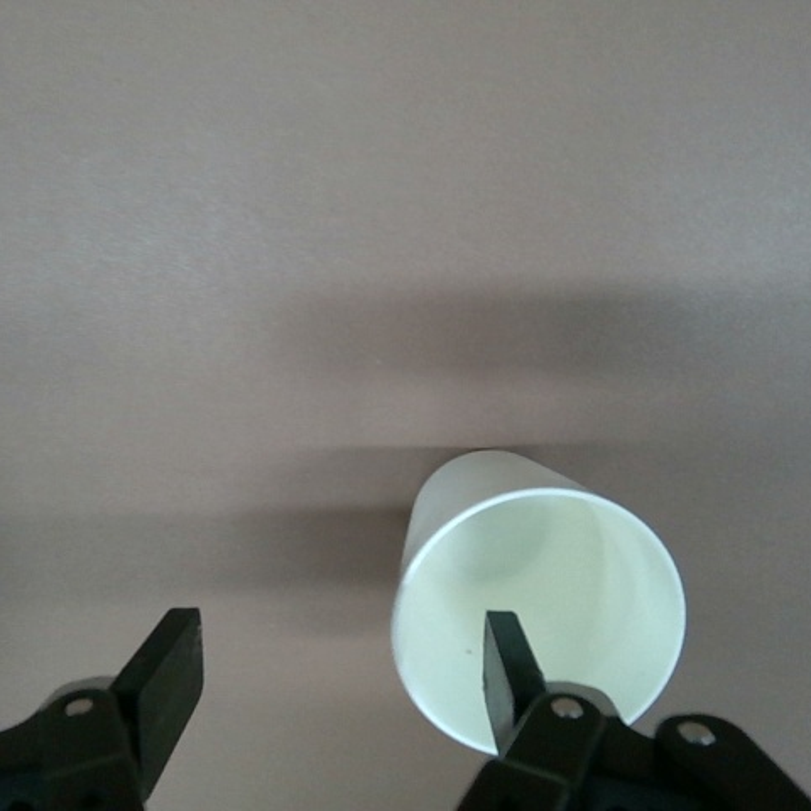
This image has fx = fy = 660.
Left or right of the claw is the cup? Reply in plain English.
The answer is right.
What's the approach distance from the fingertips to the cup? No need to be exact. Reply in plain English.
Still 0.09 m.
